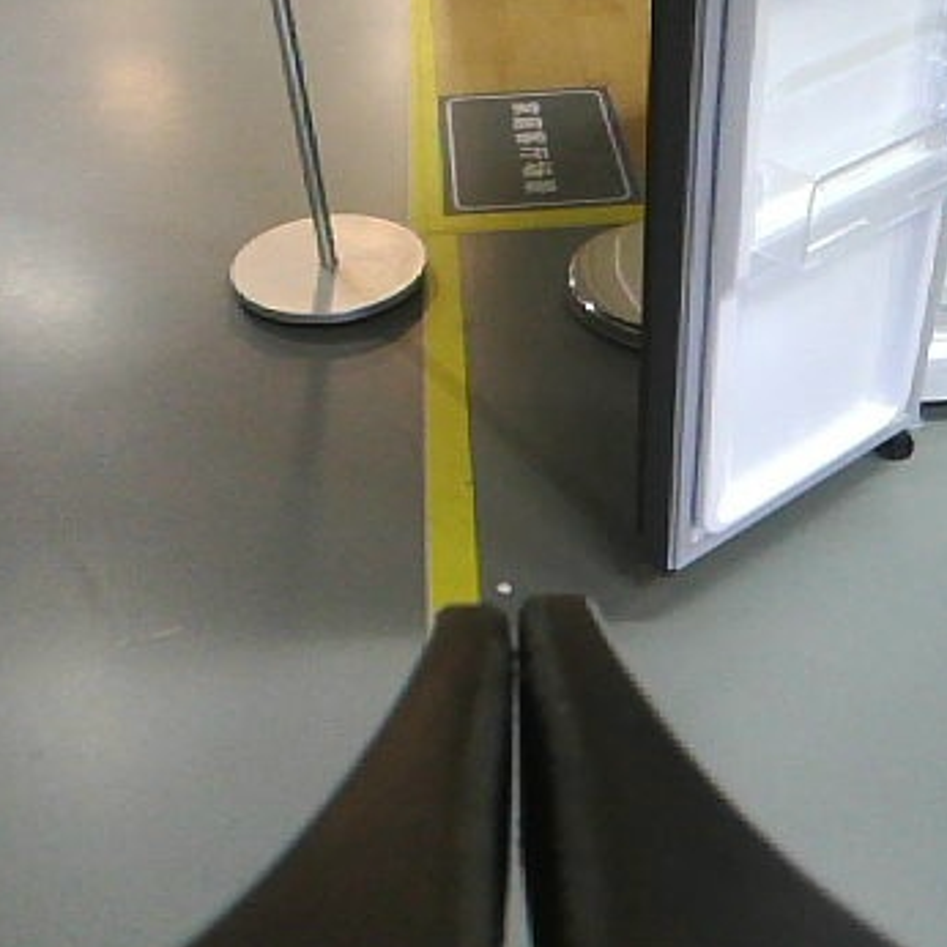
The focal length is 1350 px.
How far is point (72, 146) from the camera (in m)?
2.246
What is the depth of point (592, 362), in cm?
187.6
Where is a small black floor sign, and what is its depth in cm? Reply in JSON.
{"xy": [521, 149], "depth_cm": 220.1}
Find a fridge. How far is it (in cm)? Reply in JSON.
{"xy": [945, 26], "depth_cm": 116.9}
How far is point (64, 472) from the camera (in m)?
1.685
